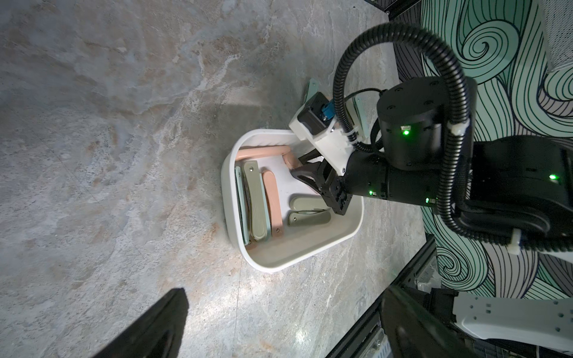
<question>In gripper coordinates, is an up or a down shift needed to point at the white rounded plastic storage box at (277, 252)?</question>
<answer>Shift down.</answer>
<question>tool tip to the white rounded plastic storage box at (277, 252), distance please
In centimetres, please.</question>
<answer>It's 18 cm.</answer>
